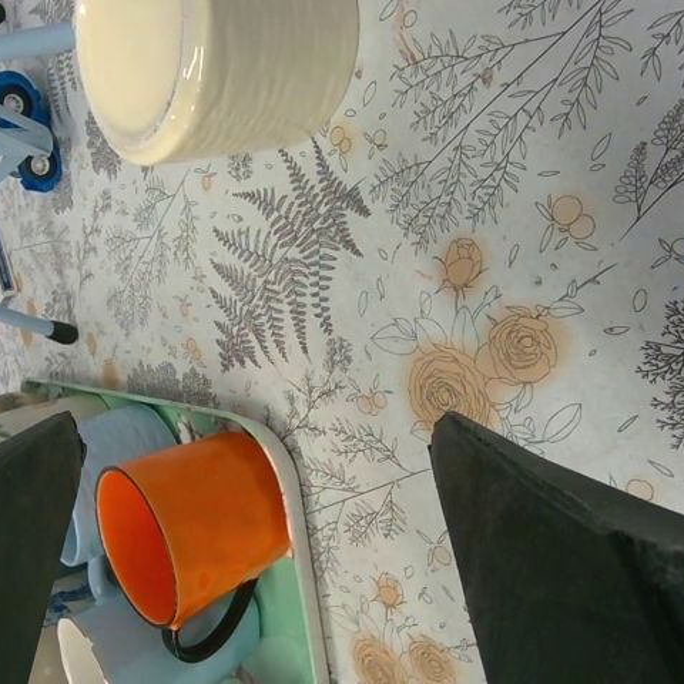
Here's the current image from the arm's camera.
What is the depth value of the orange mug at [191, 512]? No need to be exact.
roughly 31 cm

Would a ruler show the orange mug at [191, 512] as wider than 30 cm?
no

